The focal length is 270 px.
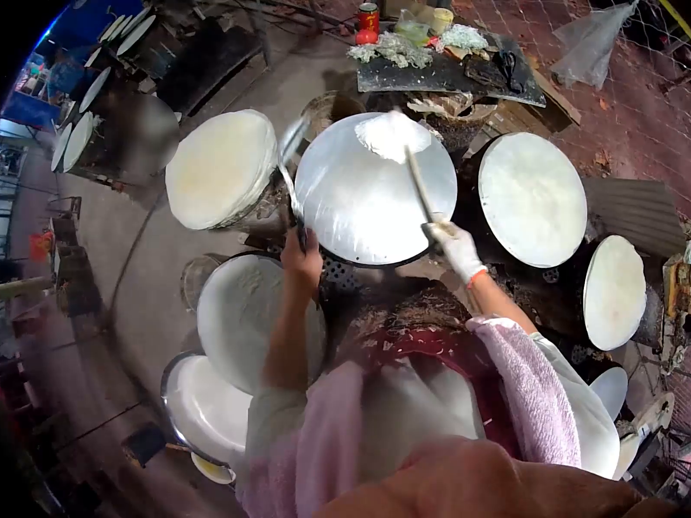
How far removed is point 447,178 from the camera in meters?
0.591

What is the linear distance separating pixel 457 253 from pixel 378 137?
33.1 centimetres

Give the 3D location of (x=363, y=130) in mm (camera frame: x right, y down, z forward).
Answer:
(38, -318, 602)

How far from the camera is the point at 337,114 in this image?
1126 mm

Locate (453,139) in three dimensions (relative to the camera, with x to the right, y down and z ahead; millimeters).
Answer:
(374, -437, 831)

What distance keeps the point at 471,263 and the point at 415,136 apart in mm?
343

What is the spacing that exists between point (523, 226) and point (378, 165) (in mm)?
403

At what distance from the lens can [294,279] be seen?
0.420m

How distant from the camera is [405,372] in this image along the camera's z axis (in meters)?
0.292

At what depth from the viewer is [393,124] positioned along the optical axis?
23.21 inches

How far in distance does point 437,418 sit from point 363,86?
0.750m

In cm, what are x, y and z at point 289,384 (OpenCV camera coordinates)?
(-10.2, 21.5, 41.9)

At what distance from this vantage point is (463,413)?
7.95 inches

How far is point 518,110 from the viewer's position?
1186 millimetres

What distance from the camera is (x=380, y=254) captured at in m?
0.606

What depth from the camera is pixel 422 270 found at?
4.674 ft
